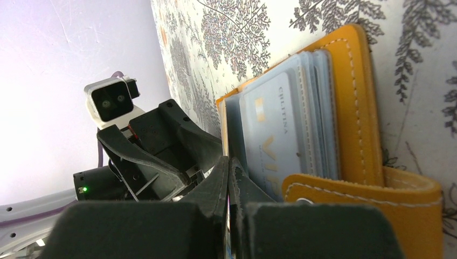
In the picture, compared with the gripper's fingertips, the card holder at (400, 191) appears lower.
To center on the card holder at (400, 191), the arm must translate right.
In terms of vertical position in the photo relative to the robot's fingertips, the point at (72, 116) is further up.
